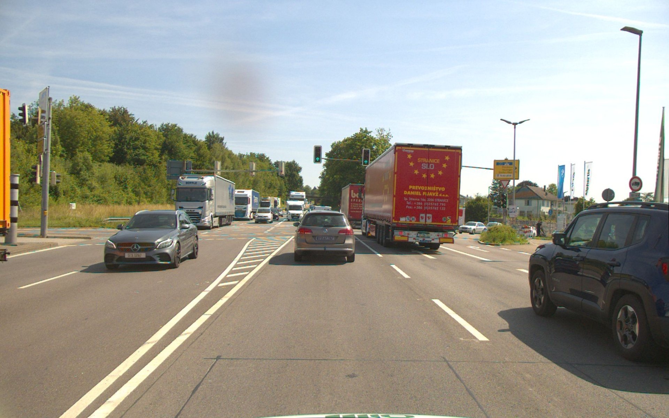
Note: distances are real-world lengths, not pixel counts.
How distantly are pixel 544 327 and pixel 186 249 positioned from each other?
35.9 feet

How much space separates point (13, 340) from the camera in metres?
6.75

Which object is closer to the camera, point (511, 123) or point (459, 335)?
point (459, 335)

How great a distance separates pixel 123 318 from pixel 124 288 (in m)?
3.25

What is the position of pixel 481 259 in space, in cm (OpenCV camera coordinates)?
(479, 175, 1909)

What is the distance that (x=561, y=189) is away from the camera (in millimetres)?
63378

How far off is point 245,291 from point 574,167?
192ft

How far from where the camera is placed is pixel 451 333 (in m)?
7.09

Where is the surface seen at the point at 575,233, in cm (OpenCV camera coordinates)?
(315, 36, 753)

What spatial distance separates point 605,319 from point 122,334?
233 inches

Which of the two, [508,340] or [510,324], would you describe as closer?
[508,340]

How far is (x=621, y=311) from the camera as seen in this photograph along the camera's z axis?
6294 millimetres

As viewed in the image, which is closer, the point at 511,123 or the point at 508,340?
the point at 508,340

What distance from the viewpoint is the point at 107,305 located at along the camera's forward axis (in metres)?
9.24

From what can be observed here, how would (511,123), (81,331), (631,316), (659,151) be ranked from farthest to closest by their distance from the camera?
(511,123), (659,151), (81,331), (631,316)

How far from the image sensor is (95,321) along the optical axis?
7857 mm

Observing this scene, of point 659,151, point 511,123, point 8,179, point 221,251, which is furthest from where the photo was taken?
point 511,123

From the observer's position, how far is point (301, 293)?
10.3 metres

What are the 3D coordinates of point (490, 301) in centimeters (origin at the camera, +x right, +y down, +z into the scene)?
(255, 156, 954)

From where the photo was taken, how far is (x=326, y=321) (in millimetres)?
7835

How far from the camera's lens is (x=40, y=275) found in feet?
44.5

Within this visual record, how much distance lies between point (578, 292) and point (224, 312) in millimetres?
4910

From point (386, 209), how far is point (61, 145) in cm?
6639
